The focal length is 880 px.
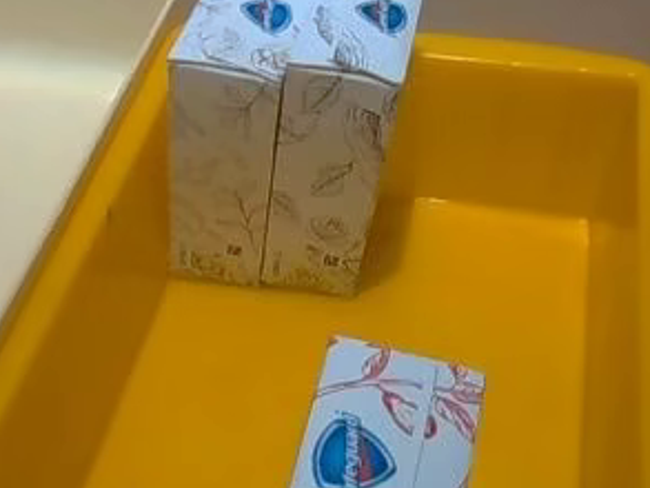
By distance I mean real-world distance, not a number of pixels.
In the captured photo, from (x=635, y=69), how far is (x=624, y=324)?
0.340 ft

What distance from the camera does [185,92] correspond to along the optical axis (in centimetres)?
27.3

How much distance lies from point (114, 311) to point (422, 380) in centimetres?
13.5

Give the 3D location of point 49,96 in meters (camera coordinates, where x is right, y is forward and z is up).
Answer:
(-0.133, 0.425, 0.071)

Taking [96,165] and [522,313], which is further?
[522,313]

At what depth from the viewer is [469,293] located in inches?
13.30

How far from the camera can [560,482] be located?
28.2 centimetres

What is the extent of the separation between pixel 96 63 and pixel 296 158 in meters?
0.182

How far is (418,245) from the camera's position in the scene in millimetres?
354

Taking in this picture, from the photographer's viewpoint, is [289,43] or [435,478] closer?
[435,478]

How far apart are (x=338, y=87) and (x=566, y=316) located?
130mm

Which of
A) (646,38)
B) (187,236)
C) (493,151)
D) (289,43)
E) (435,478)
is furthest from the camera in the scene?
(646,38)

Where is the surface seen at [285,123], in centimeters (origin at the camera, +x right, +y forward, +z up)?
(-1.3, 27.7, 3.7)

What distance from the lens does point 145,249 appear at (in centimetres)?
30.7

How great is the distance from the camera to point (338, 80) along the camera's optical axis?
0.870 ft

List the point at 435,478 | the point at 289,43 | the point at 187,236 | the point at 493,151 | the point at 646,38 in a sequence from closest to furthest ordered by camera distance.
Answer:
the point at 435,478, the point at 289,43, the point at 187,236, the point at 493,151, the point at 646,38

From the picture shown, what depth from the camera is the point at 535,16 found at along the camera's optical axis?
14.88 inches

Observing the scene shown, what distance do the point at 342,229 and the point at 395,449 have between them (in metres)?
0.141

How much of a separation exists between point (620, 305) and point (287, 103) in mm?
121

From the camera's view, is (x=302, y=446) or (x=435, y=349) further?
(x=435, y=349)

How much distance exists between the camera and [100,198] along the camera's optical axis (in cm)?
27.3

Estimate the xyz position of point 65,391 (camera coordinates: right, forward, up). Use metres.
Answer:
(-0.078, 0.254, -0.044)

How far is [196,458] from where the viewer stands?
0.940 feet
